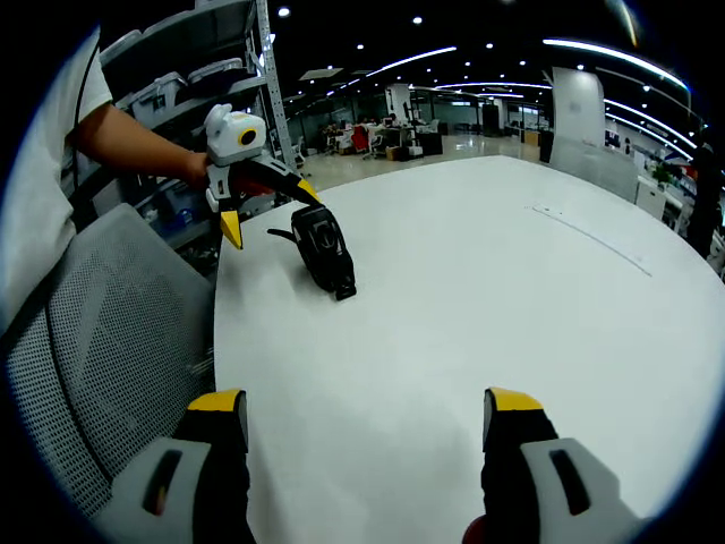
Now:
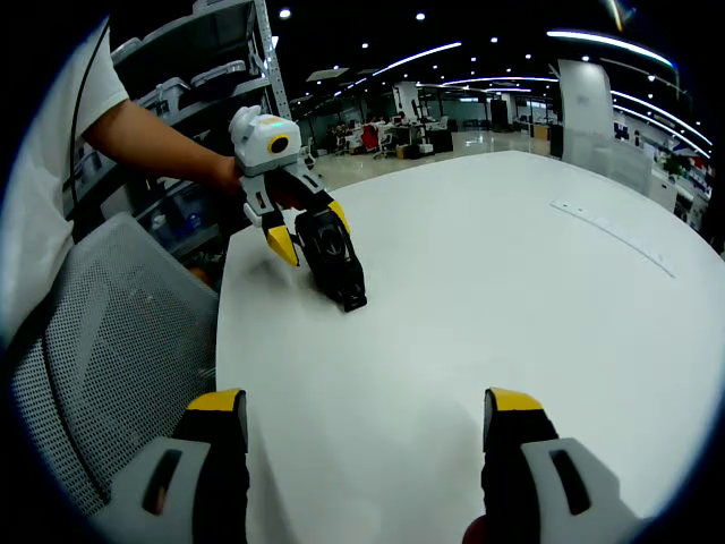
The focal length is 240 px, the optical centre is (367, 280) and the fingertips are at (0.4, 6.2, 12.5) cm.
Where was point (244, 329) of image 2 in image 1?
[240, 318]
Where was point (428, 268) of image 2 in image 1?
[414, 263]
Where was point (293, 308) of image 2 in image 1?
[287, 298]
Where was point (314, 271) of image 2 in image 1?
[307, 263]
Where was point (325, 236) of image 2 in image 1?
[320, 231]
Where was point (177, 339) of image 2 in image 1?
[174, 327]
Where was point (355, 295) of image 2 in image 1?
[346, 285]
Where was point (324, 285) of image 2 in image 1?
[317, 275]
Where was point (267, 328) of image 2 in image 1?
[263, 316]
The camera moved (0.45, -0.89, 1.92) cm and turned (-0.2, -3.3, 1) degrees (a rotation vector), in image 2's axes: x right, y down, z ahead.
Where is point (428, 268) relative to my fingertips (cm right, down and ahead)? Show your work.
Same point in image 1: (414, 263)
Lens distortion: small
Corrected for the turn = (414, 263) rotated by (0.2, 3.3, -1) degrees = (428, 261)
Parallax in y = 261 - 268 = -7 px, too small to triangulate
Estimated depth ≈ 26.3 cm
Right of the camera ≈ 6.9 cm
Down from the camera ≈ -1.4 cm
From the fingertips = (right, down, depth) - fingertips = (6.9, -1.4, 26.3) - (0.4, 6.2, 12.5) = (6.5, -7.6, 13.8) cm
Between the fingers? no
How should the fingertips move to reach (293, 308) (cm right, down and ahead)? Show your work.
Same point in image 1: (287, 298)
Lens distortion: too large to triangulate
Estimated depth ≈ 25.4 cm
Right of the camera ≈ -8.1 cm
Down from the camera ≈ 3.1 cm
From the fingertips = (right, down, depth) - fingertips = (-8.1, 3.1, 25.4) - (0.4, 6.2, 12.5) = (-8.5, -3.1, 12.9) cm
Between the fingers? no
